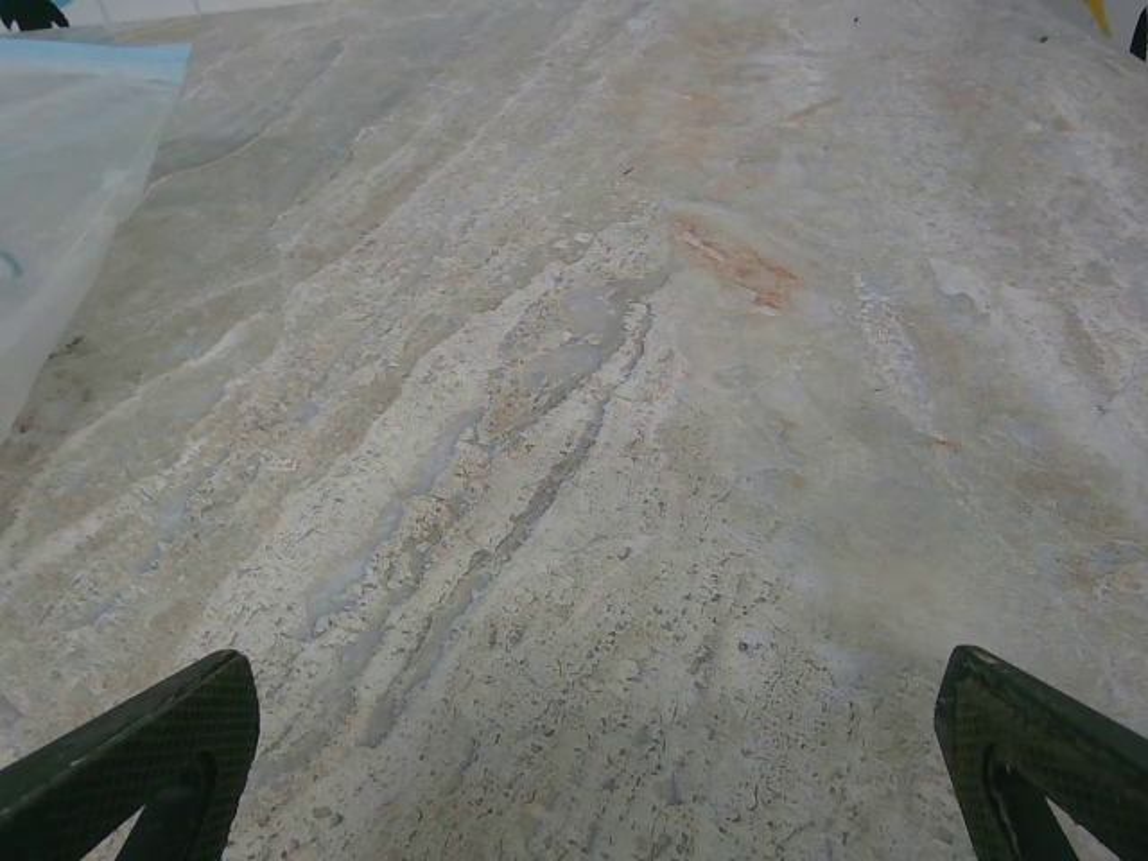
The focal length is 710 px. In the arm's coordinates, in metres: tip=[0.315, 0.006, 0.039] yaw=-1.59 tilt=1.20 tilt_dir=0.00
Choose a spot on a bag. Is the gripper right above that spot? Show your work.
Bag: pixel (85, 115)
Going straight down, the gripper lands at: (609, 764)
Offset right in the picture ≈ -0.213 m
Offset up in the picture ≈ 0.256 m
Picture right, in the arm's axes = (cos(yaw), sin(yaw)) = (cos(-1.59), sin(-1.59)) = (-0.019, -1.000)
Picture up, in the arm's axes = (-sin(yaw), cos(yaw)) = (1.000, -0.019)
Move = offset right · picture right + offset up · picture up = -0.213 · (-0.019, -1.000) + 0.256 · (1.000, -0.019) = (0.260, 0.208) m
Goal = tip + move = (0.315, 0.006) + (0.260, 0.208) = (0.575, 0.214) m
Length of the move = √(0.260² + 0.208²) = 0.333 m
Lined up (within 0.02 m)? 0.333 ≥ 0.02, so no
